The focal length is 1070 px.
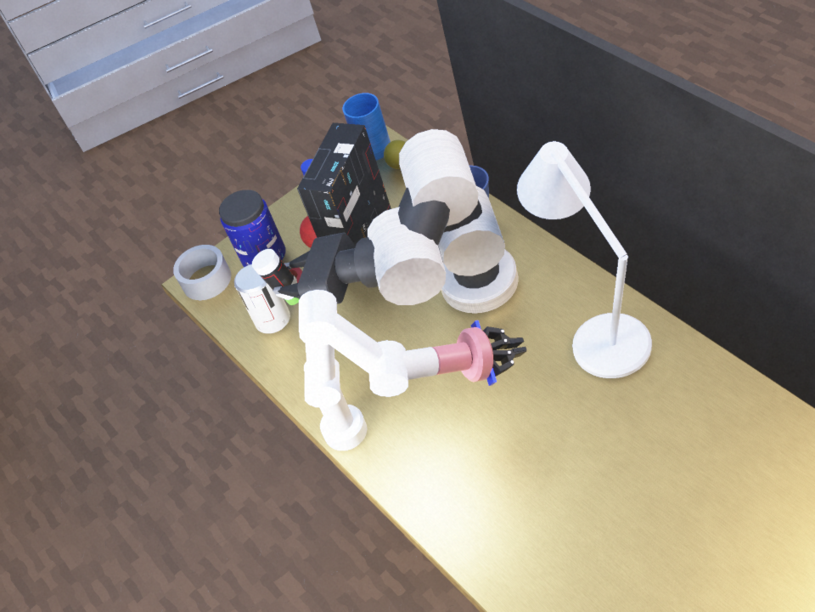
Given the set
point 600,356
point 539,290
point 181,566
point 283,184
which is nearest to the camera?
point 600,356

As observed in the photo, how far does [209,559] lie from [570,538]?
1172 mm

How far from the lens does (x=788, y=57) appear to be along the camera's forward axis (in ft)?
10.155

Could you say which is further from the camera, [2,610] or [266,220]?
[2,610]

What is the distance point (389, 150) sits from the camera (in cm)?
206.9

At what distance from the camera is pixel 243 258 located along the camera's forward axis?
198.2 centimetres

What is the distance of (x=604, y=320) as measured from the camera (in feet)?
5.733

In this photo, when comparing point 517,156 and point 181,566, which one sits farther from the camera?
point 181,566

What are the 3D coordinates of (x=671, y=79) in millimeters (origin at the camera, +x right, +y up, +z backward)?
(425, 364, -1717)

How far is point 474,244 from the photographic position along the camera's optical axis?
5.635 feet

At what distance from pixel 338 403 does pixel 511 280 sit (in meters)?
0.386

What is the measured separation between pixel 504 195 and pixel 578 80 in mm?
562

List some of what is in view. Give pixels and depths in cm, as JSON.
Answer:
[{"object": "mug", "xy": [369, 116], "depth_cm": 205.6}]

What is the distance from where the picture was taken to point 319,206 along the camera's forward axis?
183.1 cm

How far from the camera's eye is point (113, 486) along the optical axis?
2640 mm

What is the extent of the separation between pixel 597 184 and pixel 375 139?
44.3cm

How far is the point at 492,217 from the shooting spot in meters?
1.742

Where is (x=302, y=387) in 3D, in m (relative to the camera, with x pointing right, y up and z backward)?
(-0.178, -0.138, -1.815)
